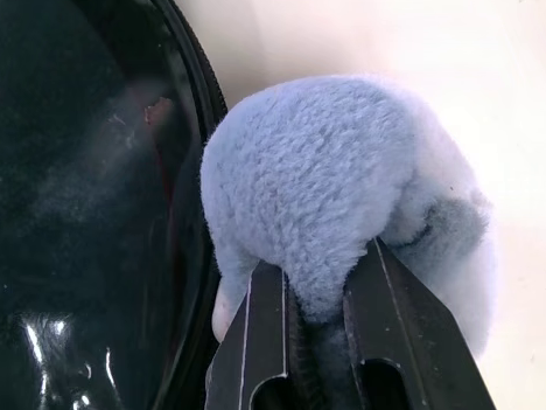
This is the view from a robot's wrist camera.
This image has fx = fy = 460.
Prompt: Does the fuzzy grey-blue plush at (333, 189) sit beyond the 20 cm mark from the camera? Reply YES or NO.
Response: NO.

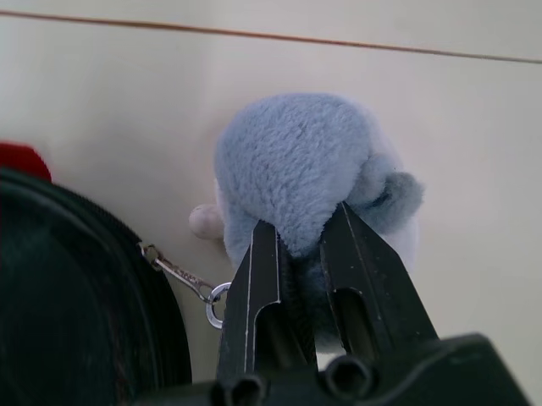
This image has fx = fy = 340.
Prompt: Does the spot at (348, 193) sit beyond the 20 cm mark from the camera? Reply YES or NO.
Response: NO.

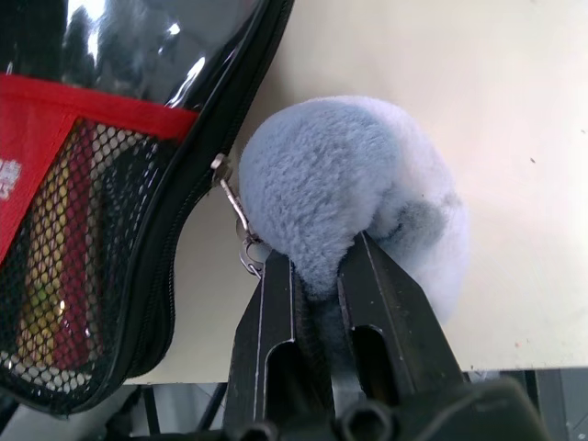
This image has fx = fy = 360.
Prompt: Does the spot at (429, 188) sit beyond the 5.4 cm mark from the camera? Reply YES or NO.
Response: YES.

